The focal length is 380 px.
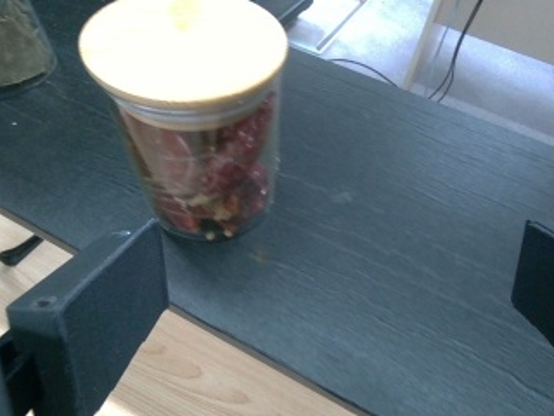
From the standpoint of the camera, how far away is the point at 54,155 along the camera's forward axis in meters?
0.198

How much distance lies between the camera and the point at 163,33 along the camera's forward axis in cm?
12.2

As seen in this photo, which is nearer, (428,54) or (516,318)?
(516,318)

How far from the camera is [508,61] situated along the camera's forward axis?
5.710ft

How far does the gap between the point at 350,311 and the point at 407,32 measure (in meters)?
2.078

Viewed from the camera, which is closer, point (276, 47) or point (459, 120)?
point (276, 47)

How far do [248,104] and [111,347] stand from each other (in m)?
0.075

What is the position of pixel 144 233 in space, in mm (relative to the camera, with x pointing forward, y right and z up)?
(84, -29, -5)

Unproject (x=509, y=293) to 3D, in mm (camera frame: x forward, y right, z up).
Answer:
(162, 106, -39)

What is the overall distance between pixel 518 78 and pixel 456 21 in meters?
0.609

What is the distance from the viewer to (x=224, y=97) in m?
0.108

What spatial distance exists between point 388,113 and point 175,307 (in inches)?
6.46

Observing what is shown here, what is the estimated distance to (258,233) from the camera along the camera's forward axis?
17.7 cm

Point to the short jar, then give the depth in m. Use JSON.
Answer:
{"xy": [196, 130], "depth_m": 0.116}

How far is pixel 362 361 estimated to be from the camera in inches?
5.68

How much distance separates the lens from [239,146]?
0.129m

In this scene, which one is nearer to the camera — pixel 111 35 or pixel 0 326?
pixel 111 35

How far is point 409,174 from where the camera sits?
201 mm
